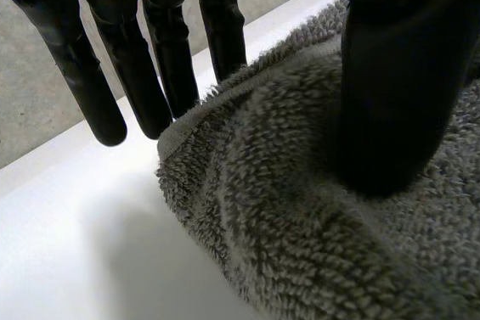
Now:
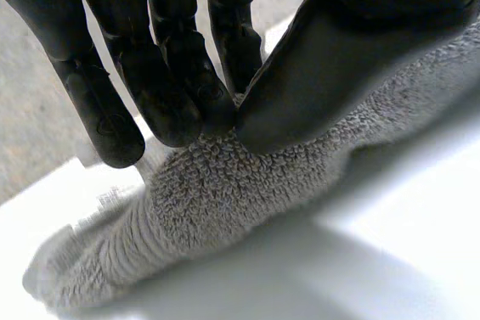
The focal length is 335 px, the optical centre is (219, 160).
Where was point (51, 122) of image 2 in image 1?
out of view
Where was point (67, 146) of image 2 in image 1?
out of view
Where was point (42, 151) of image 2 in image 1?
out of view
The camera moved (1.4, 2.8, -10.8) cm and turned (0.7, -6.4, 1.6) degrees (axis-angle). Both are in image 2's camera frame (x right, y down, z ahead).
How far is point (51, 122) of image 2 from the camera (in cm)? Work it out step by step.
In image 1: out of view, so can't triangulate
Estimated depth ≈ 57.4 cm
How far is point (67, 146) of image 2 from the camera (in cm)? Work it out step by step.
In image 1: out of view, so can't triangulate
Estimated depth ≈ 59.1 cm
